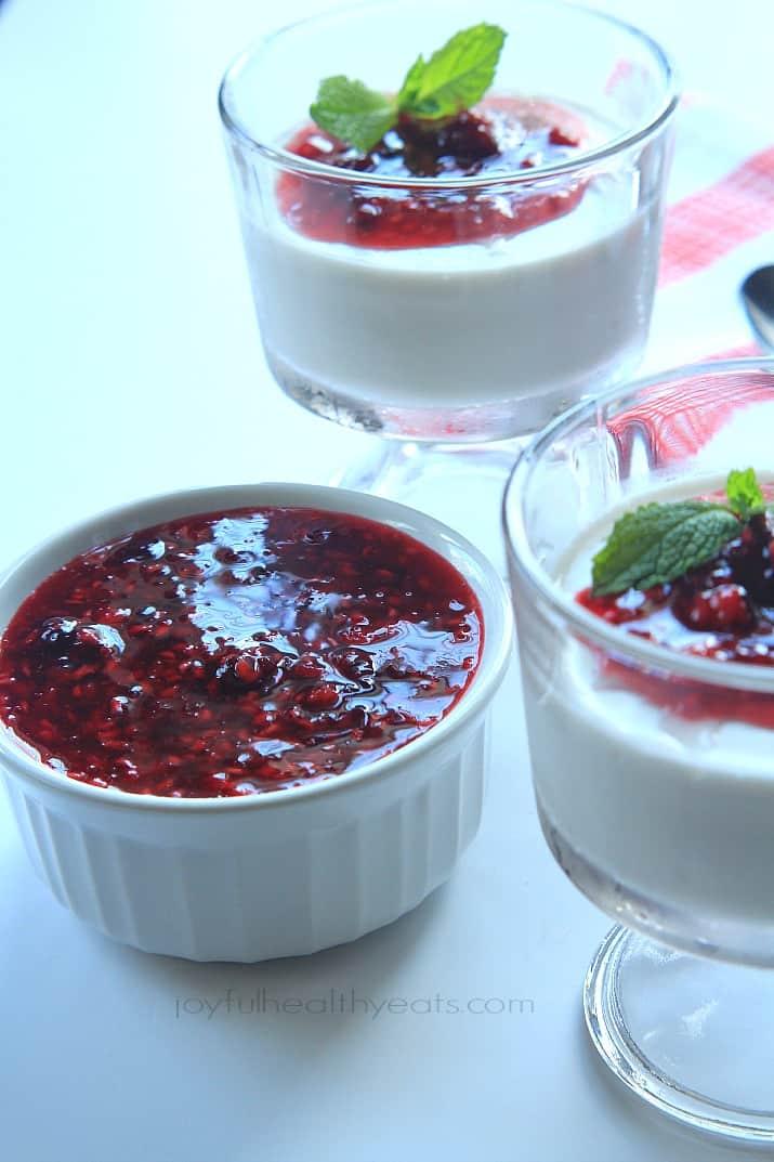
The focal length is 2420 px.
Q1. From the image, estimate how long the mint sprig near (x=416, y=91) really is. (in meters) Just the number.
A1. 0.041

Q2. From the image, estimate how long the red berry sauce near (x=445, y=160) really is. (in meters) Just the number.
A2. 0.062

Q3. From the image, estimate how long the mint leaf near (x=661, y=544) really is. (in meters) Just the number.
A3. 0.025

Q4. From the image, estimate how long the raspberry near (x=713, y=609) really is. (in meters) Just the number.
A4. 0.013

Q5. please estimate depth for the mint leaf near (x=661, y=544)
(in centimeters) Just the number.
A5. 39.3

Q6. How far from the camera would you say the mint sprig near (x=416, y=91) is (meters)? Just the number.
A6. 0.515

